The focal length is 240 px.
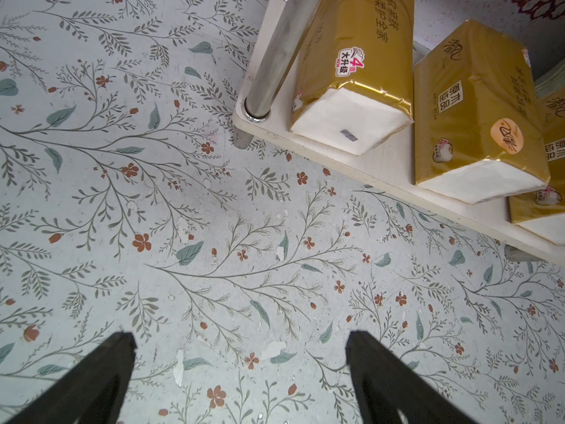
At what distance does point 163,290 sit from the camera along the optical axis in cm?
22.6

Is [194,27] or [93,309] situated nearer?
[93,309]

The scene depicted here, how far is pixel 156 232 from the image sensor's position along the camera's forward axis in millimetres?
234

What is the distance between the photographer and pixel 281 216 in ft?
0.964

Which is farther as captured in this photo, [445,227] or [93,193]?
[445,227]

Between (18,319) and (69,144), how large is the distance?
6.34 inches

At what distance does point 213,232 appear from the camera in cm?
25.7

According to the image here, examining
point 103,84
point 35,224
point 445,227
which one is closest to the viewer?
point 35,224

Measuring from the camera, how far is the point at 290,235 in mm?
293

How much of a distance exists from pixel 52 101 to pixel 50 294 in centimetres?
18.7

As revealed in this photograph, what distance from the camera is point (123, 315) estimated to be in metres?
0.208

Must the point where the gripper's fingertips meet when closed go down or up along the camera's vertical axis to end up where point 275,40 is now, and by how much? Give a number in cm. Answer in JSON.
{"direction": "up", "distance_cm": 16.1}

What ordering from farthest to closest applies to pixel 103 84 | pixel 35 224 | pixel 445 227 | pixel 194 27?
pixel 445 227, pixel 194 27, pixel 103 84, pixel 35 224

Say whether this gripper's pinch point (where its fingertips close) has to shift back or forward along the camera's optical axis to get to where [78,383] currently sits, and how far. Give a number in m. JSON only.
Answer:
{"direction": "back", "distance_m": 0.038}

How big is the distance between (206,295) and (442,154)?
0.905 feet

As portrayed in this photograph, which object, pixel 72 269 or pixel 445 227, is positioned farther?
pixel 445 227

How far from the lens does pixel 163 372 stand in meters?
0.214

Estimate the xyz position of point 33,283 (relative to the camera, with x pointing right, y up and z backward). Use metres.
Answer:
(-0.227, -0.062, -0.184)

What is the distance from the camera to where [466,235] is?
40.5cm

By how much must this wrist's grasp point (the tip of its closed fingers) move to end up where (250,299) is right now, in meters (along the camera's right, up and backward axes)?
(-0.022, -0.040, -0.166)

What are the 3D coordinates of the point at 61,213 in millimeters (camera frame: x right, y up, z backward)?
(-216, -2, -202)

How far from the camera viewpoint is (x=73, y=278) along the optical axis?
197mm

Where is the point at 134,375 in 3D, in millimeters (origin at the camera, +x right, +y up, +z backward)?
(-139, -143, -204)

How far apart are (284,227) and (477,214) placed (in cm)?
22.9

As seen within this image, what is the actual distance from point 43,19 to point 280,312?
41.1 centimetres

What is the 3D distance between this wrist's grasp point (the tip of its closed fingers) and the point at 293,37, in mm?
170

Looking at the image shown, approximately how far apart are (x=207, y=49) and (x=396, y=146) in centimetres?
26.3
